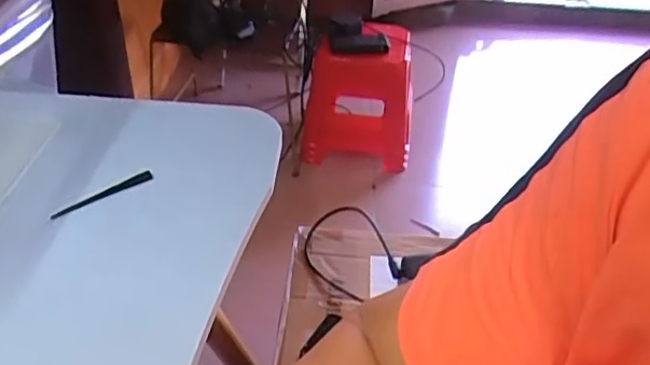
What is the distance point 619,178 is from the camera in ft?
0.69

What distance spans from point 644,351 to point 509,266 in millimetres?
70

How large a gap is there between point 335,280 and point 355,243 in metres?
0.07

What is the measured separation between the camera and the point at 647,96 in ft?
0.69

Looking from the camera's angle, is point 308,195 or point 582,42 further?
point 582,42

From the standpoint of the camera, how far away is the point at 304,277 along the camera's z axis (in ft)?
2.67

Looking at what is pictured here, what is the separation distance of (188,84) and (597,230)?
7.347 ft

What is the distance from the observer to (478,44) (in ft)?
8.41

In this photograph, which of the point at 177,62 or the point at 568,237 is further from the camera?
the point at 177,62

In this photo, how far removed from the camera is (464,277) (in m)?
0.28

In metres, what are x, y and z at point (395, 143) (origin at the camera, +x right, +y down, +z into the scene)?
(0.201, -0.111, 1.742)

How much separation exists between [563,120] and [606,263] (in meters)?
2.71

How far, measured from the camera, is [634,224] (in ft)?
0.64

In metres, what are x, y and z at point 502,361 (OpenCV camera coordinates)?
(0.075, 0.075, 0.255)

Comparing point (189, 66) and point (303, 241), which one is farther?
point (189, 66)

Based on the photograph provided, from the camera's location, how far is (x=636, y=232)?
0.19m

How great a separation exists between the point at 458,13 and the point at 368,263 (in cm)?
222.7

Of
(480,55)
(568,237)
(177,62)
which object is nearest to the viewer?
(568,237)

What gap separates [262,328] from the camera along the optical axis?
1.77 metres

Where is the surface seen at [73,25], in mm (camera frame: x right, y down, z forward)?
(-638, -401, 1587)

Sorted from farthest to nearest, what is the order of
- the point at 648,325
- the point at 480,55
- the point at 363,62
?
the point at 480,55, the point at 363,62, the point at 648,325

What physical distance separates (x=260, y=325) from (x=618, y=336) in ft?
5.33

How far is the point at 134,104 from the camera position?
2.083 feet
